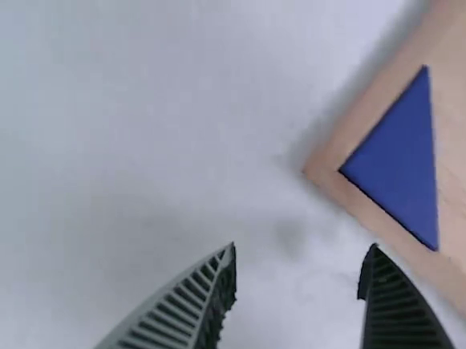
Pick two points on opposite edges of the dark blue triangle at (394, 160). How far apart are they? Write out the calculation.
Actual size ≈ 3.3 cm
Endpoints: (344, 163), (434, 158)
Size in the image = √((434 − 344)² + (163 − 158)²) = 90 px
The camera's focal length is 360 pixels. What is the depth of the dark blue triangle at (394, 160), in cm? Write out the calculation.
Distance from the camera = focal length × actual size ÷ size in the image = 360 × 3.3 ÷ 90 = 13.2 cm
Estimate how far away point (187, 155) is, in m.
0.143
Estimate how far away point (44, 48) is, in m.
0.141
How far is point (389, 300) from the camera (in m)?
0.098
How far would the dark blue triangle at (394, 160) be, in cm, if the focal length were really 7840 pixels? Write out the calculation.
Distance from the camera = focal length × actual size ÷ size in the image = 7840 × 3.3 ÷ 90 = 287.5 cm
